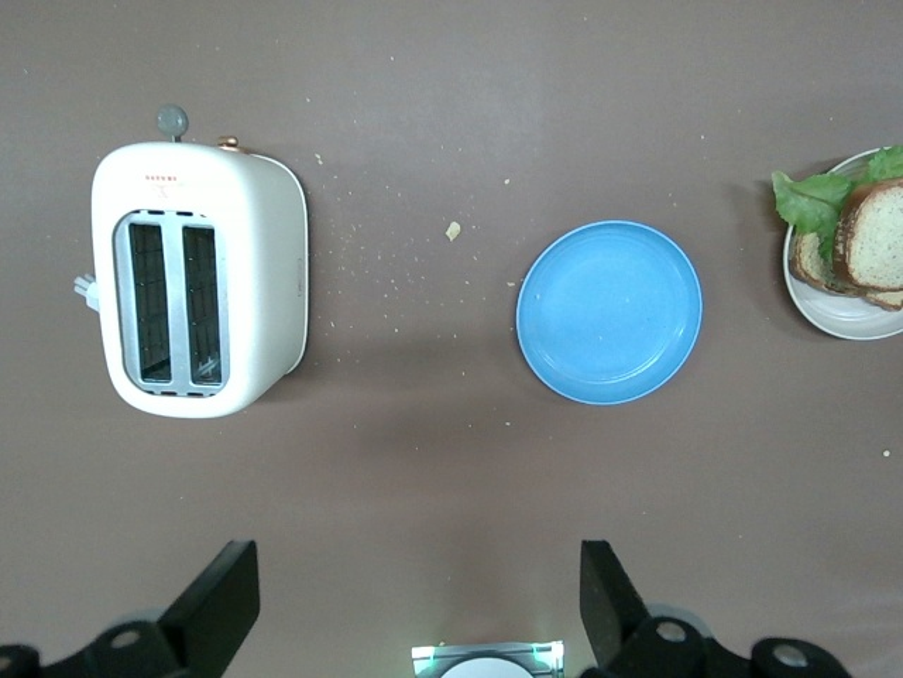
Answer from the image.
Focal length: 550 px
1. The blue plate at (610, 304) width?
Something like 7.8 inches.
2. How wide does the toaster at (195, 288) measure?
Around 7.2 inches, I'd say.
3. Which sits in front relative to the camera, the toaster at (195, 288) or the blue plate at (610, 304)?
Looks like the toaster.
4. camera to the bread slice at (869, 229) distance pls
Depth: 20.1 inches.
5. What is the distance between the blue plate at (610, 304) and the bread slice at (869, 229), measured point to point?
approx 9.7 inches
